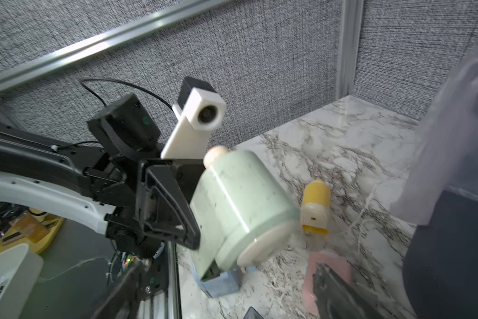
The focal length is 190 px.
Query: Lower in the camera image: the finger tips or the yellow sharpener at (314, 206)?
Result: The finger tips.
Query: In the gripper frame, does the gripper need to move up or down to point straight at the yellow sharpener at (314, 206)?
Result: Down.
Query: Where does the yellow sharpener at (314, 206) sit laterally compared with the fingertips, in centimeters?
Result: Right 14.7cm.
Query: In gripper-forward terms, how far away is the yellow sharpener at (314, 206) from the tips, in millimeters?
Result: 208mm.
